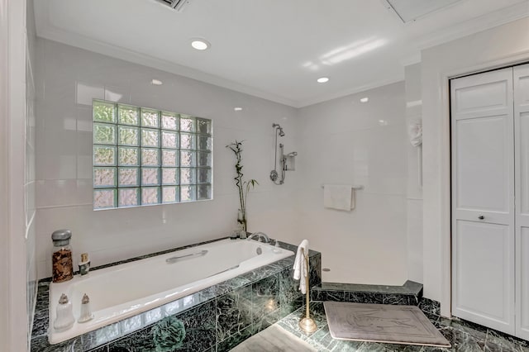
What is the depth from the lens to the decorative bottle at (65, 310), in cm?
125.4
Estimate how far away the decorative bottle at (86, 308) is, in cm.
132.7
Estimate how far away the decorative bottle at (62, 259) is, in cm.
172.5
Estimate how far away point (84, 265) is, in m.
1.83
